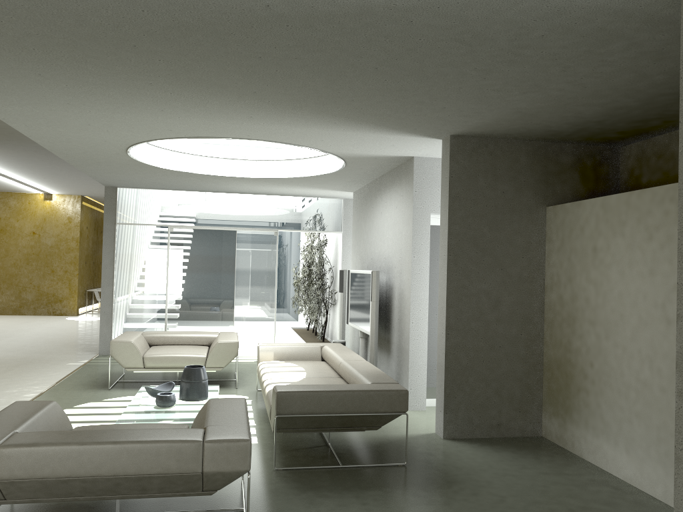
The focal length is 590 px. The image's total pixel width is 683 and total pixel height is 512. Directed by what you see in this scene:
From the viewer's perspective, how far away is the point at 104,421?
552 cm

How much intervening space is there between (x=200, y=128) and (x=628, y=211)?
3.59 meters

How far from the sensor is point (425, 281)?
20.7 feet

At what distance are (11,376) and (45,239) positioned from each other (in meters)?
9.46

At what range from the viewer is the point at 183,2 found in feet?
9.03

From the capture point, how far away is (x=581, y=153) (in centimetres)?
552

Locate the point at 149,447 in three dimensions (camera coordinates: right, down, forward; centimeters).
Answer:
(-97, 97, 300)

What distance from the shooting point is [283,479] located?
4118mm

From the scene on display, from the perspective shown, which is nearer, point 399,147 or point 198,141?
point 399,147

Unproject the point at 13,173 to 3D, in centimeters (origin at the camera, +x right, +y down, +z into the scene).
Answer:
(-693, -174, 1248)

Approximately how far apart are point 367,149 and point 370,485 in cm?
331

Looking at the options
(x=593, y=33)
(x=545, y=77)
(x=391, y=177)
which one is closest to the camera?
(x=593, y=33)

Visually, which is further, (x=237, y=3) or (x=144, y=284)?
(x=144, y=284)

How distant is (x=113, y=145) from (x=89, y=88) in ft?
6.90

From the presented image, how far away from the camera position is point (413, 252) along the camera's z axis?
6.29 m

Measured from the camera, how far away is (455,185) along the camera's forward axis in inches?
208

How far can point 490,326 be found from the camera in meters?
5.32

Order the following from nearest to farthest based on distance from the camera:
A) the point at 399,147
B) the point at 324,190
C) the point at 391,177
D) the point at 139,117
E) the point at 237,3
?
the point at 237,3 < the point at 139,117 < the point at 399,147 < the point at 391,177 < the point at 324,190

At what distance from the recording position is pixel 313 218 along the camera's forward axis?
1012cm

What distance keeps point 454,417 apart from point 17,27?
4.34m

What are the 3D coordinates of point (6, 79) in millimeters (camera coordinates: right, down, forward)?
(-2272, -1196, 4010)

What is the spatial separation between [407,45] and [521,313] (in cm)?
302

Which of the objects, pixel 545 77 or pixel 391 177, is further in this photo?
pixel 391 177
